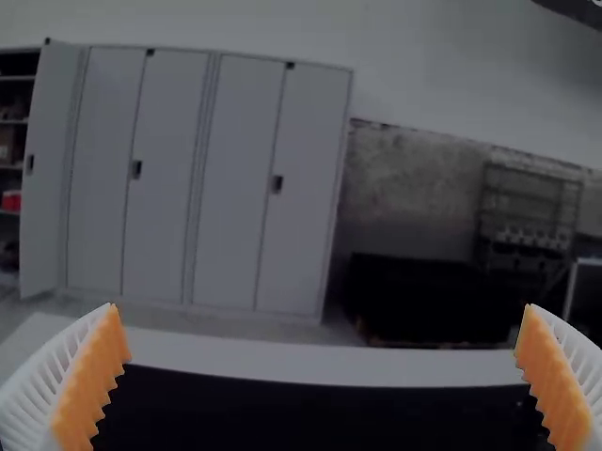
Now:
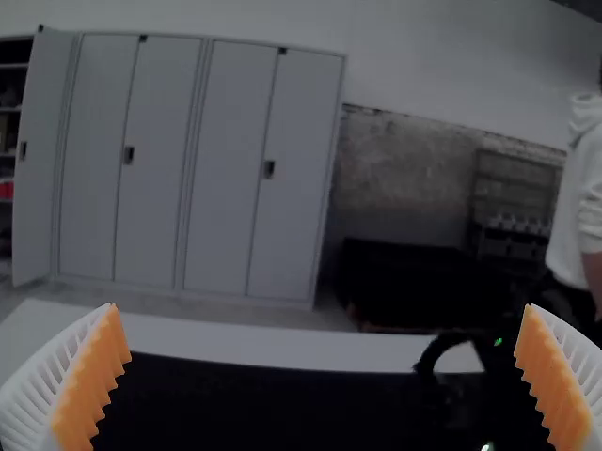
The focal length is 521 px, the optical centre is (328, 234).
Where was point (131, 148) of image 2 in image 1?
[138, 163]
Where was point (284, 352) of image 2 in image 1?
[292, 367]
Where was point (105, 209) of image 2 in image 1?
[113, 223]
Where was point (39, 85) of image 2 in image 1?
[46, 98]
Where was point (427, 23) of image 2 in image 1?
[434, 36]
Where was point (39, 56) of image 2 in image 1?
[46, 69]
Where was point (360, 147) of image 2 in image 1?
[368, 162]
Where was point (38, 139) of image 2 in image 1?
[45, 152]
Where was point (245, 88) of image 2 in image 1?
[253, 103]
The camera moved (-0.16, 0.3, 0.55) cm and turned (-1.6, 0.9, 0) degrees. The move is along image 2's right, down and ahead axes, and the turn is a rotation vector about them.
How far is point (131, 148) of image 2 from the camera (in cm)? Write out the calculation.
Match in image 1: (138, 163)
Lens distortion: too large to triangulate
Estimated depth ≈ 316.7 cm
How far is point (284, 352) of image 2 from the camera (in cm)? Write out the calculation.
Match in image 1: (292, 367)
Lens distortion: small
Corrected for the turn = (292, 367) rotated by (1.6, -0.9, 0) degrees = (284, 352)
Parallax in x = 284 - 284 = 0 px, too small to triangulate
Estimated depth ≈ 104.9 cm
